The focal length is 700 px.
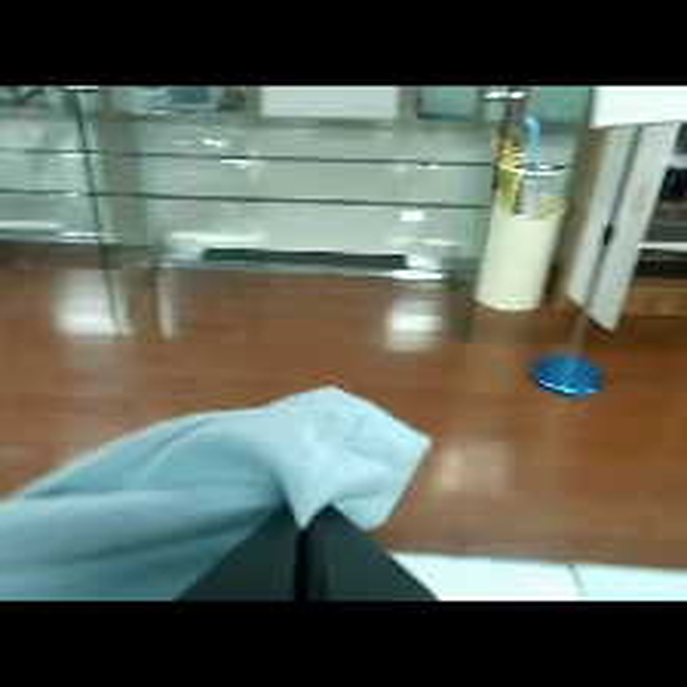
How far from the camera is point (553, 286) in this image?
46.24 inches

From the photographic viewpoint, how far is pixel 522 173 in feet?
3.394

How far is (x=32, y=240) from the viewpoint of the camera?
1316 mm

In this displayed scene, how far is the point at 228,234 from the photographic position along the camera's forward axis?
4.255 feet
